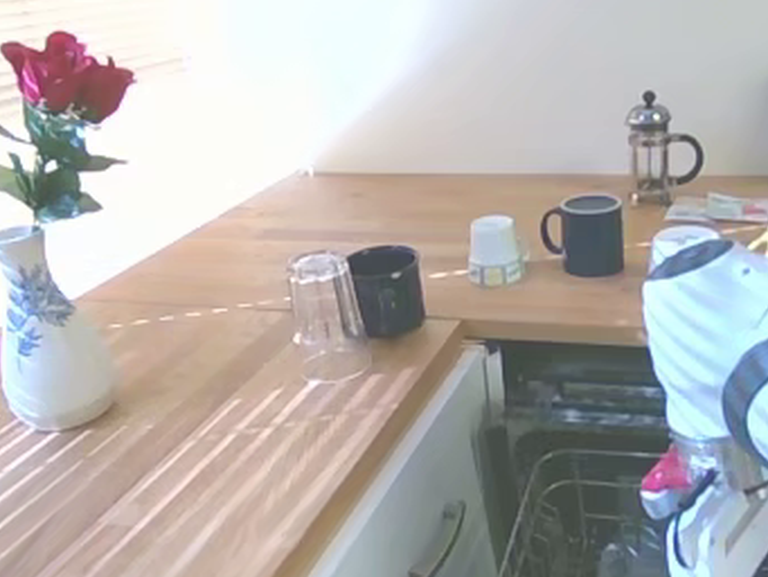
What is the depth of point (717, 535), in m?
0.65
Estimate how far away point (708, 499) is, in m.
0.67
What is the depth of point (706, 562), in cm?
64.3
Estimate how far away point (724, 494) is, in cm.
67.7
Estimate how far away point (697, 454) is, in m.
0.68
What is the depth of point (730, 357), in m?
0.64
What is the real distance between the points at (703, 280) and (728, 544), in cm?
20.3
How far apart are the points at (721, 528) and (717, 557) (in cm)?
2.1
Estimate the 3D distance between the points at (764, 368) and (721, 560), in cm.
18.9
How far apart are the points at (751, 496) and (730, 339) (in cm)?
13.6
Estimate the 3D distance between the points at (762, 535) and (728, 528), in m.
0.06
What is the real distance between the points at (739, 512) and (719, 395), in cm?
9.9
